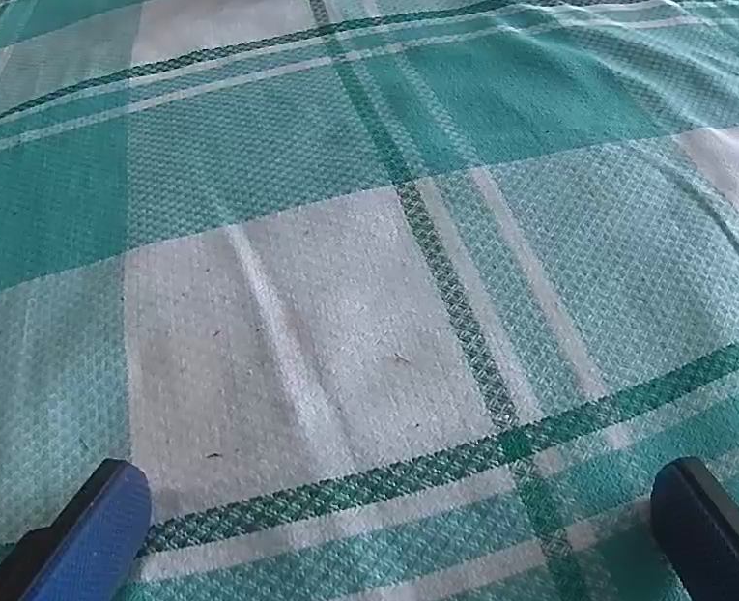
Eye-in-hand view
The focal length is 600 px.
Prompt: At what distance from the camera does the point at (x=395, y=14) appear? Report lengths in metres. Number only.
Response: 0.223

Prompt: Depth reading at the point at (x=584, y=250)? Report lengths in metres. Number only.
Response: 0.145

Prompt: Checking: how far is the point at (x=364, y=544) from my camera right now? Report lengths in metres. Number only.
Response: 0.105

